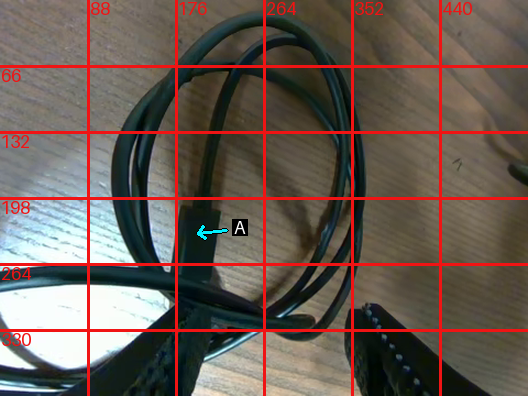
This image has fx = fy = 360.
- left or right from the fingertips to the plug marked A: left
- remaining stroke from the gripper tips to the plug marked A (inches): 2
